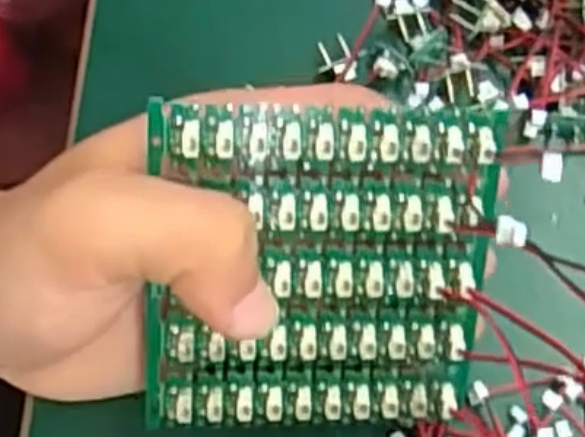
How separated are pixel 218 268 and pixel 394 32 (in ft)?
0.46

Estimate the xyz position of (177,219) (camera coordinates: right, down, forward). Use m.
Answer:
(-0.024, 0.000, 0.186)

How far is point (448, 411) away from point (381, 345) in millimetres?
26

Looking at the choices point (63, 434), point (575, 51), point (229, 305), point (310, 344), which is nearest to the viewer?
point (229, 305)

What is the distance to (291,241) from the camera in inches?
8.49

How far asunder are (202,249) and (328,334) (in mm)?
55

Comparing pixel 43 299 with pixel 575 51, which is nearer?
pixel 43 299

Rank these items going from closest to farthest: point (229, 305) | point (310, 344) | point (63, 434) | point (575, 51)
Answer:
point (229, 305) < point (310, 344) < point (63, 434) < point (575, 51)

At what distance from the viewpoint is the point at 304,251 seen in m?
0.22

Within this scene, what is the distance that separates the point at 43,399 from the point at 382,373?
9.2cm

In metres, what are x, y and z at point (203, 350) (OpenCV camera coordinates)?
(-0.022, 0.032, 0.224)

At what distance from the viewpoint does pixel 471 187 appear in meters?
0.21

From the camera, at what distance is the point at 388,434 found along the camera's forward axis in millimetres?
254

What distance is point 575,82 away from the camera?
0.28 metres

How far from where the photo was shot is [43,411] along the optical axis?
0.824 feet

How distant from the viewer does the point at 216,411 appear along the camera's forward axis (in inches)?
9.08

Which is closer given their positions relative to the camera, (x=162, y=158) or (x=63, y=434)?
(x=162, y=158)

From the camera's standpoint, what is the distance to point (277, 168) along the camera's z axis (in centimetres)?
20.7

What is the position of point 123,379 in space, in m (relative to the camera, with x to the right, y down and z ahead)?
(-0.045, 0.043, 0.247)

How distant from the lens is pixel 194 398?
0.23 metres

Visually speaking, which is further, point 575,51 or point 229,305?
point 575,51
